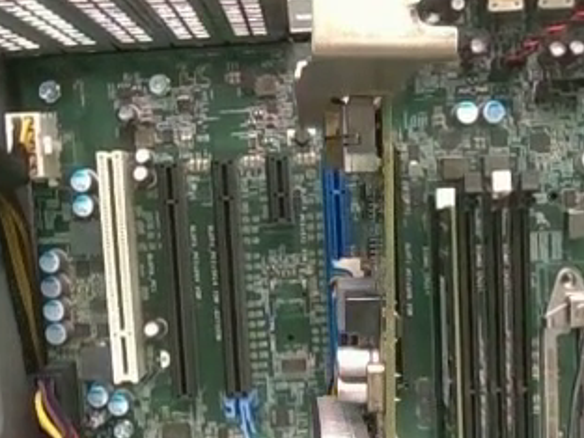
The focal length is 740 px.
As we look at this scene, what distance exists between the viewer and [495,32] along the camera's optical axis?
273 mm

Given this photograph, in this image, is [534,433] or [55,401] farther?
[534,433]

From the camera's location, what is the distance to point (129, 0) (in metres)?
0.211

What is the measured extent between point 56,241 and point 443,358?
153mm

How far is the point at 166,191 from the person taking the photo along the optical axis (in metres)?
0.273

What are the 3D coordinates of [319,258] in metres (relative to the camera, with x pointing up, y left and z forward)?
(-0.015, -0.011, 0.280)

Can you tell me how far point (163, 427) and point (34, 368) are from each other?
0.054m

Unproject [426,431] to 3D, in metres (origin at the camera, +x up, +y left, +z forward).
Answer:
(-0.083, -0.052, 0.280)

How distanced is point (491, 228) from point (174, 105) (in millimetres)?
127

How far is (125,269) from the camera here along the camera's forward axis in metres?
0.269

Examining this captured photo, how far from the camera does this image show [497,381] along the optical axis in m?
0.276

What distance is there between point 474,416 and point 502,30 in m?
0.146

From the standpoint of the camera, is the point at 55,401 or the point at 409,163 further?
the point at 409,163

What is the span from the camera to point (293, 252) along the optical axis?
11.02 inches

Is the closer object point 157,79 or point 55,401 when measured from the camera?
point 55,401

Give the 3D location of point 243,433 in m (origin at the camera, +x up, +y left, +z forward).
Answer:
(-0.079, 0.018, 0.267)

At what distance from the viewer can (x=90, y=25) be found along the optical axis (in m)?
0.238

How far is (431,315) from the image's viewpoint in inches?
10.97

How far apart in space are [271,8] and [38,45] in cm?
8.8

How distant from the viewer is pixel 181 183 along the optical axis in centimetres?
27.4

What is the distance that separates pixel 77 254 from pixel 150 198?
3.5cm
